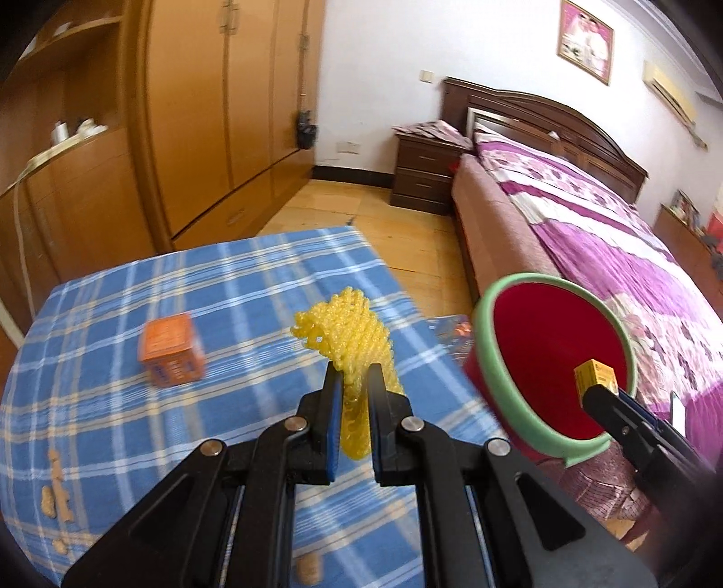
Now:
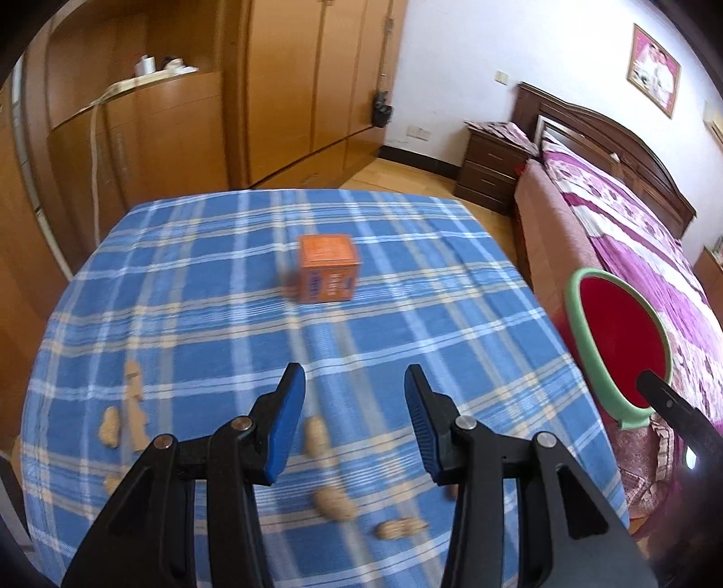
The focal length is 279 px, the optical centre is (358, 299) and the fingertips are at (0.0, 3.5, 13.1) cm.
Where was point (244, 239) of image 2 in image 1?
[126, 321]
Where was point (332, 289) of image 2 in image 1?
[178, 373]
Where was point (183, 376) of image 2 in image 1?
[83, 460]
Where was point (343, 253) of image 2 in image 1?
[177, 339]
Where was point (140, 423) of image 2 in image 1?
[63, 500]
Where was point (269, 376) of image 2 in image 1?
[137, 461]
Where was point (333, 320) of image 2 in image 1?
[185, 403]
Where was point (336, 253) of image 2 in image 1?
[171, 340]
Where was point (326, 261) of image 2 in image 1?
[160, 350]
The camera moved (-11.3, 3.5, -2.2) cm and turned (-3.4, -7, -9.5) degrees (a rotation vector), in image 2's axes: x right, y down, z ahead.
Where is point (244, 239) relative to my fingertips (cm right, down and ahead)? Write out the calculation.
Match in image 1: (126, 321)
Lens distortion: too large to triangulate
Depth ≈ 29.7 cm
Right of the camera ≈ -13.1 cm
Down from the camera ≈ -6.9 cm
From the fingertips = (right, down, depth) − fingertips = (-13.1, -6.9, 29.7) − (0.0, 3.5, 13.1) = (-13.1, -10.4, 16.6) cm
Would the fingertips close on that exact spot? no
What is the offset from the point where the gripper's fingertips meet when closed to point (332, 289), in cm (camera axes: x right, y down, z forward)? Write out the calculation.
Match in image 1: (178, 373)
Lens distortion: too large to triangulate
Depth ≈ 23.8 cm
Right of the camera = (x − centre x) × depth ÷ focal length = (332 − 358) × 23.8 ÷ 279 = -2.2 cm
Down from the camera = (y − centre y) × depth ÷ focal length = (289 − 299) × 23.8 ÷ 279 = -0.9 cm
From the fingertips = (right, down, depth) − fingertips = (-2.2, -0.9, 23.8) − (0.0, 3.5, 13.1) = (-2.2, -4.4, 10.7) cm
Would the fingertips close on that exact spot? no
